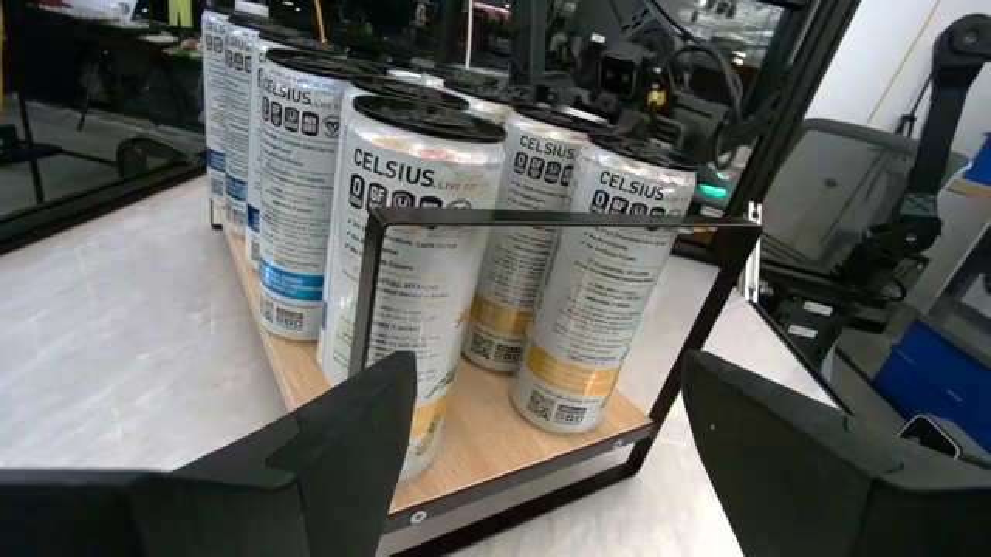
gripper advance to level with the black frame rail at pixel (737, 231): 14.3cm
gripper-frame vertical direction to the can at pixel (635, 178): up
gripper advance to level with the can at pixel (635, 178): 12.0cm
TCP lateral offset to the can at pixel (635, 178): 4.7cm to the right
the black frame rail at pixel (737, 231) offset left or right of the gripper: 10.6cm to the right
